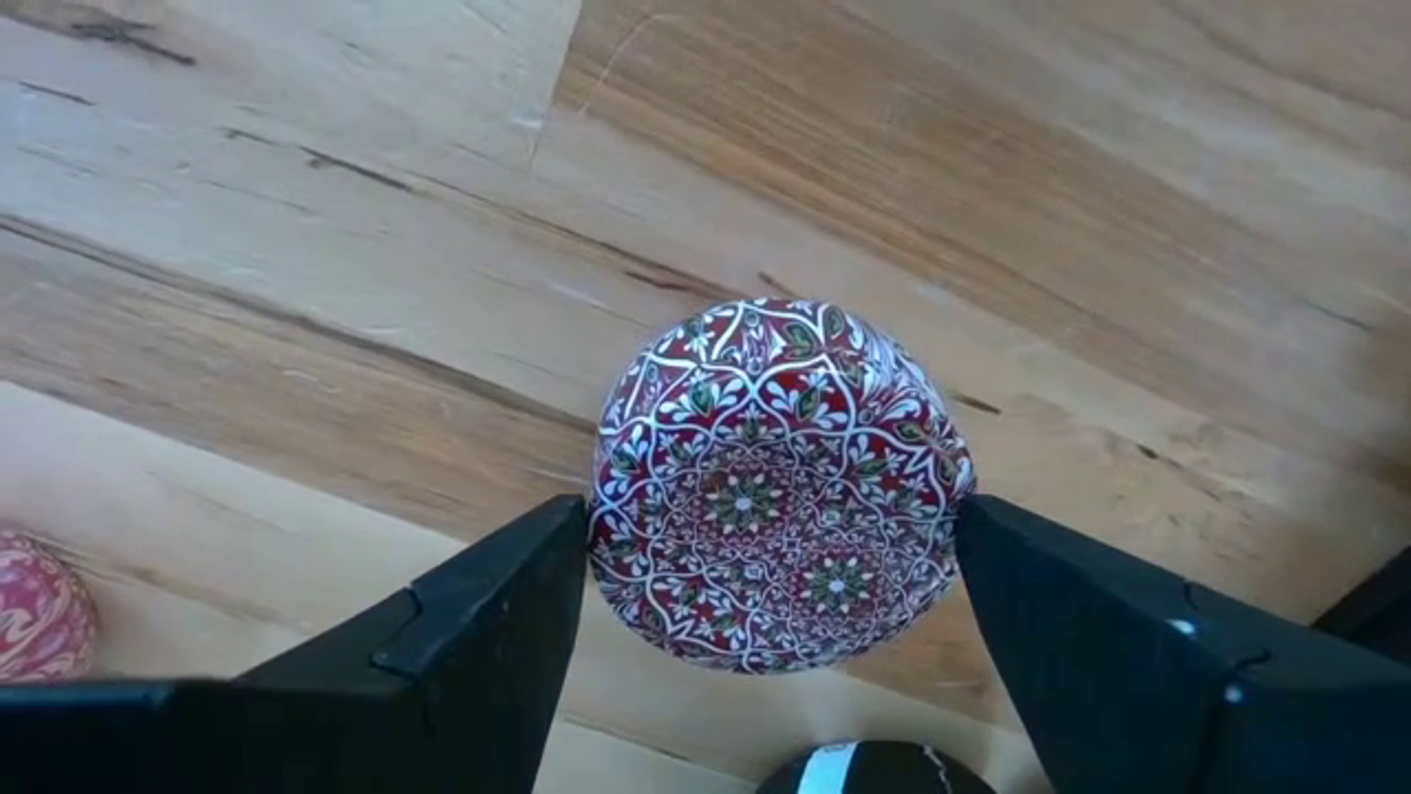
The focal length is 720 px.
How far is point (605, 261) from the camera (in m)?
0.13
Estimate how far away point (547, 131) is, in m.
0.12
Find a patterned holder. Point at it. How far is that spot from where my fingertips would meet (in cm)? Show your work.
Where the fingertips would meet: at (789, 522), depth ≈ 10.9 cm
Patterned holder: at (774, 488), depth ≈ 10.4 cm
Ahead = object depth - fingertip depth = 10.4 - 10.9 = -0.5 cm
Right of the fingertips ≈ -0.3 cm
Down from the fingertips ≈ -0.6 cm
Distance = √(ahead² + right² + down²) = √((-0.5)² + (-0.3)² + (-0.6)²) = 0.8 cm
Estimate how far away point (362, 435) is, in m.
0.15
